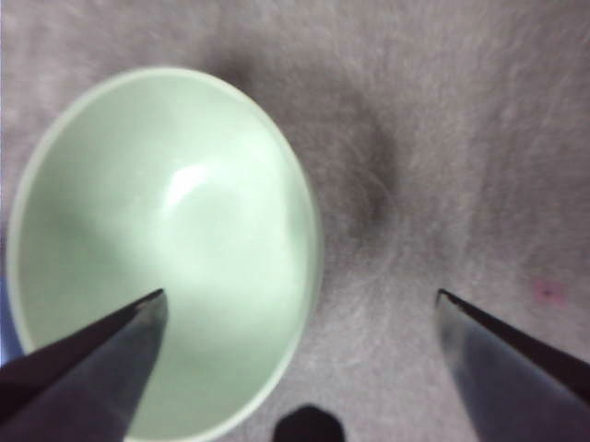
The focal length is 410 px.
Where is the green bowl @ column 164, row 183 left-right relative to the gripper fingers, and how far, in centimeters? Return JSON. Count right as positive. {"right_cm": -6.7}
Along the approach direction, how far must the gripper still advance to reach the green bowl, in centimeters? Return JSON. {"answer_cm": 8.0}
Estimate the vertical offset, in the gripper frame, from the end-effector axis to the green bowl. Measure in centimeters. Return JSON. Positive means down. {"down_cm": -1.5}
